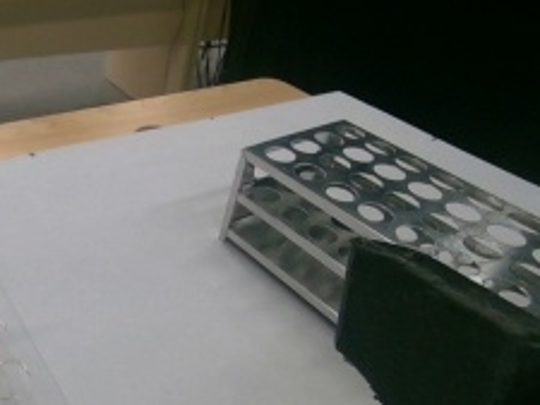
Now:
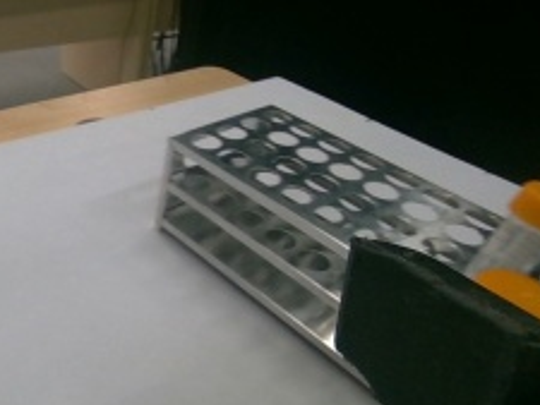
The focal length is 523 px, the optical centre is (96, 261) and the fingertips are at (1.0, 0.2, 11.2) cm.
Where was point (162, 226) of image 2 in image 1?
[226, 236]
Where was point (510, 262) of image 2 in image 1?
out of view
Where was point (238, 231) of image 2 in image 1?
[310, 245]
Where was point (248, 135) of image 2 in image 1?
[321, 149]
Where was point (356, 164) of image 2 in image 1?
[435, 183]
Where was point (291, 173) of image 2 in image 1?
[365, 190]
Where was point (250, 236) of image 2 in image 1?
[323, 250]
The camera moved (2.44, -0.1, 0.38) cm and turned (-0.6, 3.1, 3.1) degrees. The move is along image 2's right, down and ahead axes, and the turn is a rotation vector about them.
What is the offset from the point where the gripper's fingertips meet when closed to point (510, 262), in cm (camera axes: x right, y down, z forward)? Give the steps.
Same point in image 1: out of view, so can't triangulate
Depth ≈ 20.5 cm
Right of the camera ≈ 16.4 cm
Down from the camera ≈ 0.0 cm
Offset = (right, down, depth) - fingertips = (16.4, 0.0, 20.5) - (1.0, 0.2, 11.2) = (15.4, -0.2, 9.3) cm
Between the fingers? no
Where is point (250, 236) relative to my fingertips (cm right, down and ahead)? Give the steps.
Same point in image 1: (323, 250)
Lens distortion: small
Corrected for the turn = (323, 250) rotated by (0.6, -3.1, -3.1) degrees = (289, 234)
Shift in x = 289 - 250 = 39 px
Pixels from centre = 289 - 96 = 193 px
Depth = (focal length · move right - pixels from centre · move ahead) / shift = (523 · 2.44 - 193 · 0.38) / 39 = (1276.12 - 73.34) / 39 = 1202.78 / 39 = 30.8 cm
Right of the camera = (x - centre x) · depth / focal length = (250 - 96) · 30.8 / 523 = 9.1 cm
Down from the camera = (y - centre y) · depth / focal length = (236 - 261) · 30.8 / 523 = -1.5 cm
Offset = (right, down, depth) - fingertips = (9.1, -1.5, 30.8) - (1.0, 0.2, 11.2) = (8.1, -1.7, 19.6) cm
Between the fingers? no
